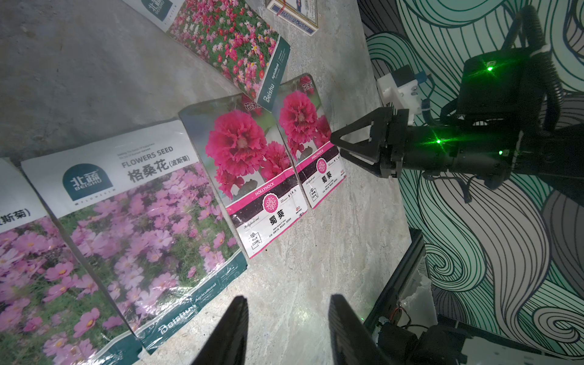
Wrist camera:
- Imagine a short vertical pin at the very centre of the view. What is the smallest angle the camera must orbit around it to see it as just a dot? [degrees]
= 39
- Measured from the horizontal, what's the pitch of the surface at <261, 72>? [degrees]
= 3
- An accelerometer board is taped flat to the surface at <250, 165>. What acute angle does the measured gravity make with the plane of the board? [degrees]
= 90
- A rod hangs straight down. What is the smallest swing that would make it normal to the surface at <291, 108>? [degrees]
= 1
